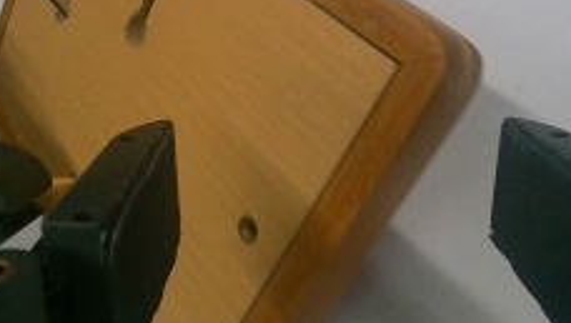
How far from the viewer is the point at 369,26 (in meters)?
0.111

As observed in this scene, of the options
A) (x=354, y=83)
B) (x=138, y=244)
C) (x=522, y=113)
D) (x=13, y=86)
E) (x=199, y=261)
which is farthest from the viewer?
(x=13, y=86)

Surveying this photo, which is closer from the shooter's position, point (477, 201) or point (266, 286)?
point (266, 286)

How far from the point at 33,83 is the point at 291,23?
0.126 meters

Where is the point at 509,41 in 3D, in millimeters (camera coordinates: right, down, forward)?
(77, -41, 184)

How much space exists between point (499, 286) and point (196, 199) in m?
0.087

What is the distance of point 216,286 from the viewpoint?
14.4cm

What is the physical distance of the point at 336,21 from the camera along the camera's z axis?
0.379ft

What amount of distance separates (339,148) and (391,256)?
6.1 centimetres

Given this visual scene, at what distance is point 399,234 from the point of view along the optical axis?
0.168 meters

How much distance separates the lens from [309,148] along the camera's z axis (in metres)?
0.123

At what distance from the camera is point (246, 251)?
0.448ft

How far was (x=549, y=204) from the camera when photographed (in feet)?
0.263

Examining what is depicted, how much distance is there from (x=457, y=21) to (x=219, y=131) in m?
0.104

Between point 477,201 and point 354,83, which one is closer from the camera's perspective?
point 354,83

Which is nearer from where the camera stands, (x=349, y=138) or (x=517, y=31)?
(x=349, y=138)

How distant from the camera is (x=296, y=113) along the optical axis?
12.4cm

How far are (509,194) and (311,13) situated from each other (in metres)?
0.057

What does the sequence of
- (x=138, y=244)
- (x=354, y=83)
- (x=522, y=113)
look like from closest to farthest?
(x=138, y=244), (x=354, y=83), (x=522, y=113)

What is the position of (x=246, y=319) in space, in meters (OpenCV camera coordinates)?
(-0.009, 0.039, 0.138)

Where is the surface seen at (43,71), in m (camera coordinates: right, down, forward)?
(-0.089, -0.033, 0.199)

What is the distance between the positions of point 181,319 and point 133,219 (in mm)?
86

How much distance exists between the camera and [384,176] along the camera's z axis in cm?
11.3
